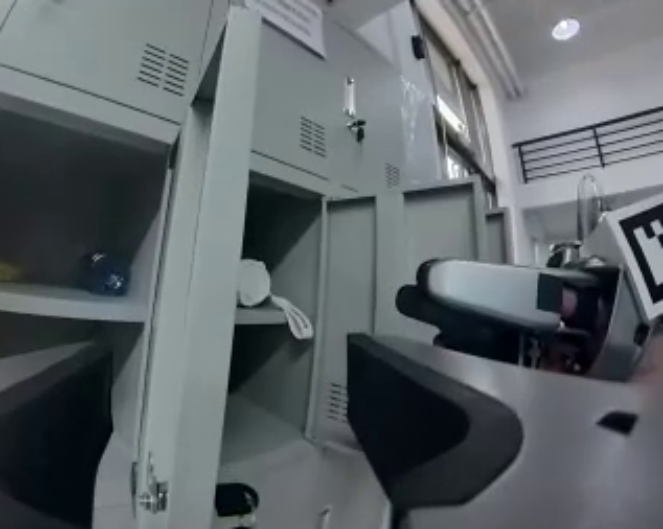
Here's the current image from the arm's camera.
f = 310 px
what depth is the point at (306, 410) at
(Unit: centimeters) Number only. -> 57.4
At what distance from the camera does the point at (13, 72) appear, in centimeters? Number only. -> 17.4
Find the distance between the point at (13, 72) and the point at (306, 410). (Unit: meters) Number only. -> 0.663
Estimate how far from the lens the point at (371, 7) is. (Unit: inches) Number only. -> 54.9
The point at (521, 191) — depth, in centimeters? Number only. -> 566.3
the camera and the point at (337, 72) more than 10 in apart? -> Yes
